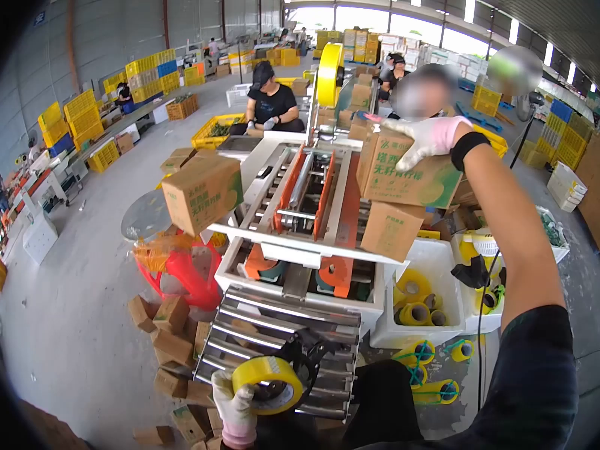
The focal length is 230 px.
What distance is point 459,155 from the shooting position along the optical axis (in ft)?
0.769

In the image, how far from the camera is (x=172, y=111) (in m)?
3.571

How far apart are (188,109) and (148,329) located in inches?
158.49

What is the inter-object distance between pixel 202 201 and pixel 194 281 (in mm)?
676

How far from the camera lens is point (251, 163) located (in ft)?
2.564

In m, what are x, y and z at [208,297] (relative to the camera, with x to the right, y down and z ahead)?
(-0.478, 0.370, 1.076)

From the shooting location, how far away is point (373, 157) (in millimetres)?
342

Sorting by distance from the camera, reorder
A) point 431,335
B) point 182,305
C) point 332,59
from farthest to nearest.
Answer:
1. point 182,305
2. point 431,335
3. point 332,59

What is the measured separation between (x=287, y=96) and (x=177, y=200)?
6.391 feet

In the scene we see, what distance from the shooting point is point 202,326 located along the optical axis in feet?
2.983

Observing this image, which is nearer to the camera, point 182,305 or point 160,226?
point 160,226

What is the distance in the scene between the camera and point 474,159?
0.211m

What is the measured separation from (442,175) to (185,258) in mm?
1005

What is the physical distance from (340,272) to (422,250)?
0.768m

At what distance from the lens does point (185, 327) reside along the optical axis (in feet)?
3.214

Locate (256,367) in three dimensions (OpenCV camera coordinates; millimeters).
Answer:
(-71, 216, 296)

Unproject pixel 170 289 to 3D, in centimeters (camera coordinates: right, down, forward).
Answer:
(-81.4, 40.0, 122.3)

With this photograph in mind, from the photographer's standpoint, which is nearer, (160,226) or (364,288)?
(160,226)

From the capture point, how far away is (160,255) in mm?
868

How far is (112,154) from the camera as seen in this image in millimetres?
2789

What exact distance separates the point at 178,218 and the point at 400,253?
500 millimetres

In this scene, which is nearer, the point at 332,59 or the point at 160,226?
the point at 332,59

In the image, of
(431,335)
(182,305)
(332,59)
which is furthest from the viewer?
(182,305)
